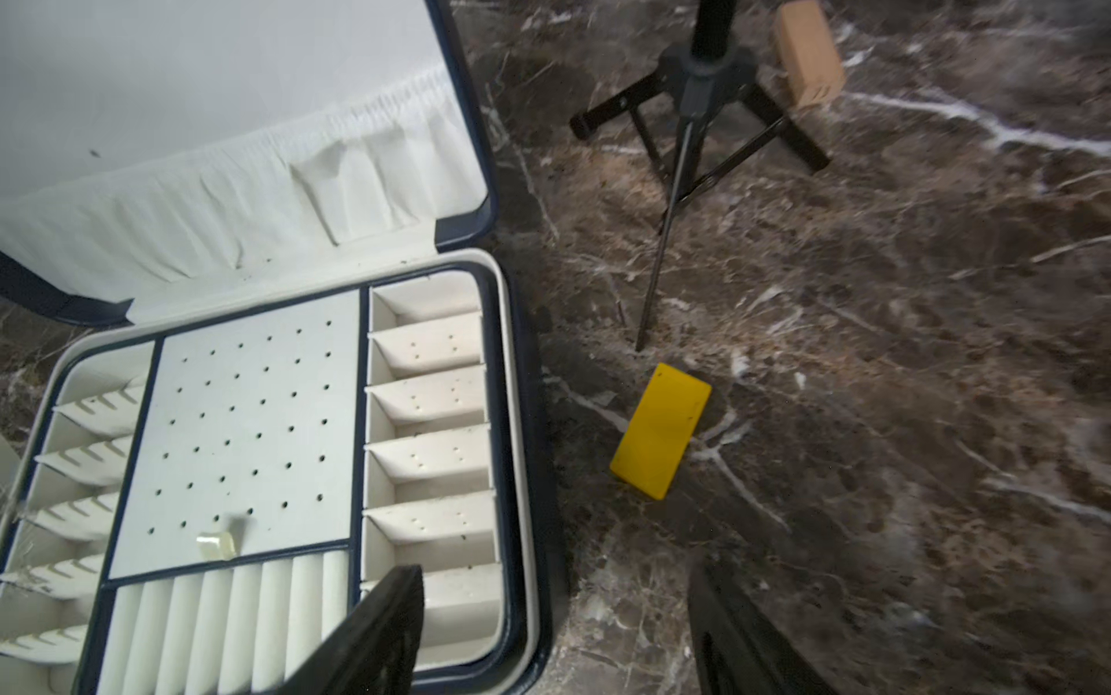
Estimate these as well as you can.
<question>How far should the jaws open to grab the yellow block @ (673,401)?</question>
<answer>2.8 centimeters</answer>
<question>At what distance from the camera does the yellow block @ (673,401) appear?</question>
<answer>19.6 centimeters</answer>
